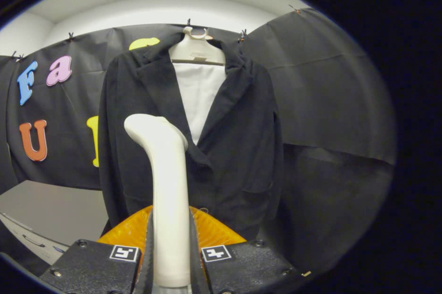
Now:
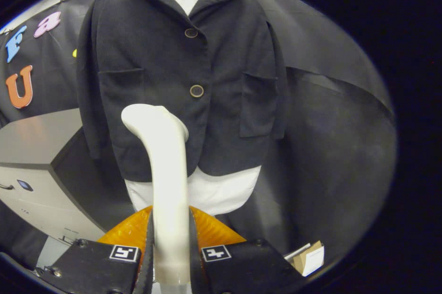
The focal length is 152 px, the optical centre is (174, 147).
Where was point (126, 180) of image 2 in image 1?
hidden
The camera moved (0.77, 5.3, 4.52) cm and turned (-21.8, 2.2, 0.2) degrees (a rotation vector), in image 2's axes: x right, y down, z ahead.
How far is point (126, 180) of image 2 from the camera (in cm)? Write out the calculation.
In image 1: hidden, so can't triangulate
Depth by eye ≈ 30.6 cm
